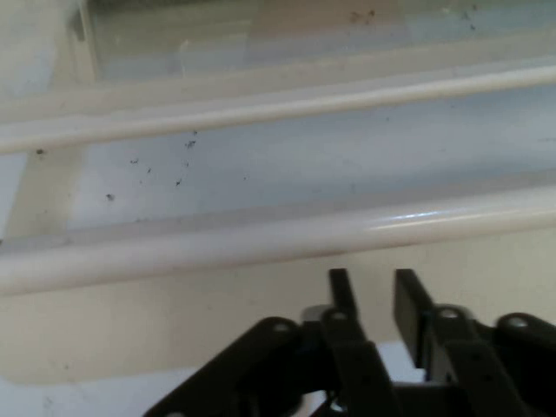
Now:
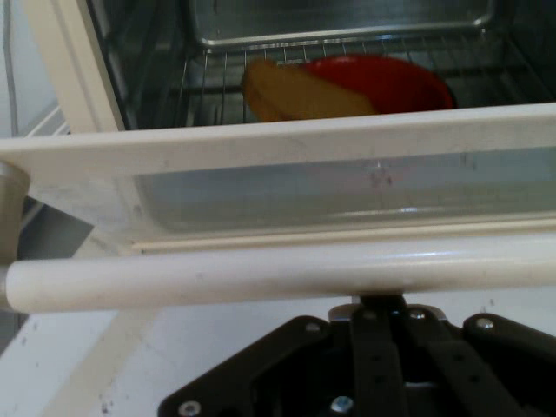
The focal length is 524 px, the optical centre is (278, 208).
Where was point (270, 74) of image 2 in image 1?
out of view
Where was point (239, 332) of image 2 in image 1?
[186, 68]
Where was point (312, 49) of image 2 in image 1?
out of view
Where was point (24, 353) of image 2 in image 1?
out of view
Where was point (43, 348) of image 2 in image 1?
out of view
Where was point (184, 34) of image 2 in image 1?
out of view
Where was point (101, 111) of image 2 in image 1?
out of view
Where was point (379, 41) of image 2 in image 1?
out of view
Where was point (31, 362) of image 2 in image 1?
out of view
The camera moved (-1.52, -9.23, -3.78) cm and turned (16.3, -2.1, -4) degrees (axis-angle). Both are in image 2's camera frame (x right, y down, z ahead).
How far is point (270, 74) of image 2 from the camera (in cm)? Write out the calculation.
Same point in image 1: out of view, so can't triangulate
Depth by eye ≈ 42.5 cm
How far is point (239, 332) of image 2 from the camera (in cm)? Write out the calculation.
Same point in image 1: (186, 68)
Lens distortion: small
With the camera's turn undone = (186, 68) rotated by (-16.3, 2.1, 4) degrees = (213, 215)
Shift in y = 215 - 332 = -117 px
Pixels from centre = 215 - 208 = 7 px
Depth = (focal length * move down - pixels from centre * move ahead) / shift = (524 * (-9.23) - 7 * (-3.78)) / (-117) = (-4836.52 - (-26.46)) / (-117) = -4810.06 / (-117) = 41.1 cm
